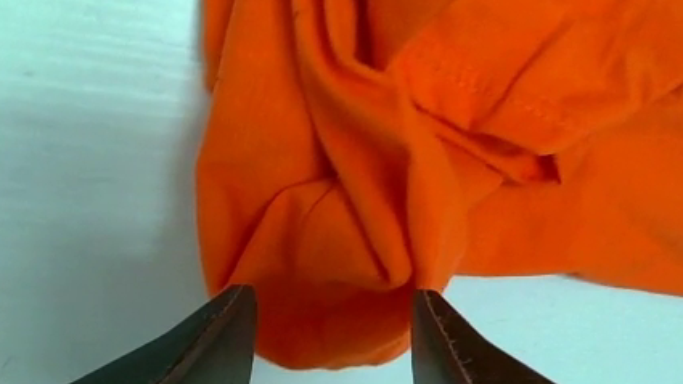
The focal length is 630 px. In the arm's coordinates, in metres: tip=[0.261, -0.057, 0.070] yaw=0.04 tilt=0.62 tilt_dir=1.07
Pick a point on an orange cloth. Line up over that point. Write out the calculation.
Orange cloth: pixel (584, 57)
Where the gripper would land: (285, 238)
Gap right in the image ~ 0.107 m
Gap up in the image ~ 0.048 m
Image right, in the arm's axes = (cos(yaw), sin(yaw)) = (cos(0.04), sin(0.04)) = (0.999, 0.040)
Image up, in the arm's axes = (-sin(yaw), cos(yaw)) = (-0.040, 0.999)
Move = gap right * image right + gap up * image up = 0.107 * (0.999, 0.040) + 0.048 * (-0.040, 0.999) = (0.105, 0.052) m
New position = tip + move = (0.261, -0.057) + (0.105, 0.052) = (0.366, -0.005) m
Distance to move = sqrt(0.105**2 + 0.052**2) = 0.117 m
Lined up already (within 0.02 m)? 0.117 >= 0.02, so no
